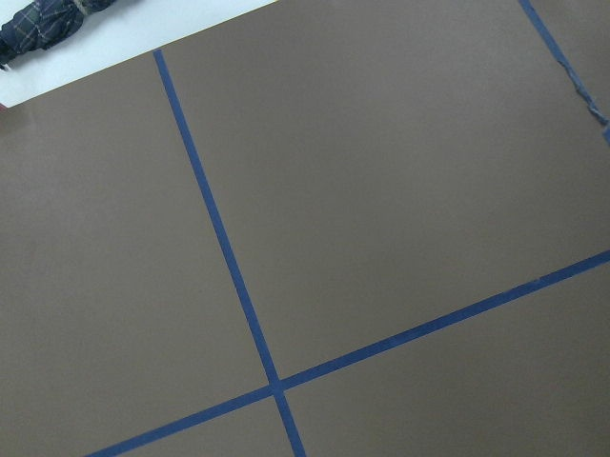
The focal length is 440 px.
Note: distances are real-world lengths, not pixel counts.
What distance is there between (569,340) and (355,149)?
0.270 metres

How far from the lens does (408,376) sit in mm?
408

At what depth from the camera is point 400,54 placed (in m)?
0.482

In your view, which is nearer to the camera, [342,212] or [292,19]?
[342,212]

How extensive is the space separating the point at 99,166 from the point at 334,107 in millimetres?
263

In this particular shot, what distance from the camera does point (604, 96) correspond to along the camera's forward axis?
0.452 m

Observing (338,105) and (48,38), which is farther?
(48,38)

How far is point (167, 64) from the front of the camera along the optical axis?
0.505 metres

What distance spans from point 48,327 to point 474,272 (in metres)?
0.426

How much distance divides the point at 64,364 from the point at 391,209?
359mm

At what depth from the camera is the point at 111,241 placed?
0.463 m

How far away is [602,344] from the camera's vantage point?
0.399 metres

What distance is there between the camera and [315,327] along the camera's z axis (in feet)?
1.396

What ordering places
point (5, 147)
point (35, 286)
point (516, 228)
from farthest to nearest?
point (5, 147), point (35, 286), point (516, 228)

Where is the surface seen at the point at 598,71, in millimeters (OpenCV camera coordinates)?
(304, -166, 458)

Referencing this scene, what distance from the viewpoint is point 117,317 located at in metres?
0.444

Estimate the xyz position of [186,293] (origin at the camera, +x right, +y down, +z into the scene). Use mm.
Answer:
(-119, 63, 444)

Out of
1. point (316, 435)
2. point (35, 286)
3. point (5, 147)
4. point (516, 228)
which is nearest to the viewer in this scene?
point (316, 435)

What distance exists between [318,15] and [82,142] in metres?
0.300

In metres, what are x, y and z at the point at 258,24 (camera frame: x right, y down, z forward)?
(-0.053, -0.237, 0.506)

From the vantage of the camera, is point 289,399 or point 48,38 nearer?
point 289,399

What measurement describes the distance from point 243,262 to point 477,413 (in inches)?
10.15

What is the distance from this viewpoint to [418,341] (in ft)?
1.358
